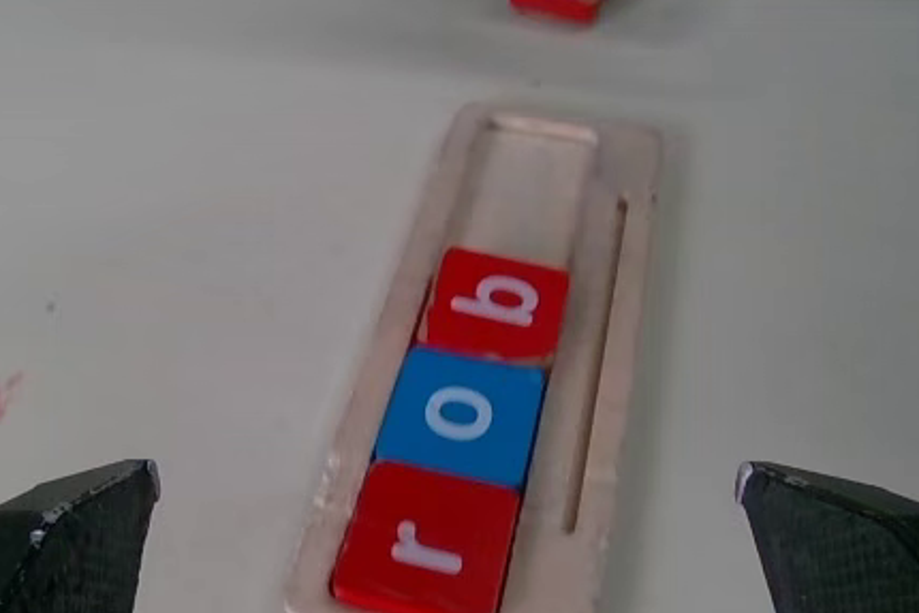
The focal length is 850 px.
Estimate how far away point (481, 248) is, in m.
0.21
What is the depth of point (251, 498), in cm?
17.4
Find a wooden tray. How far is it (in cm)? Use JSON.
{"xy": [528, 189], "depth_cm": 22.7}
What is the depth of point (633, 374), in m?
0.20
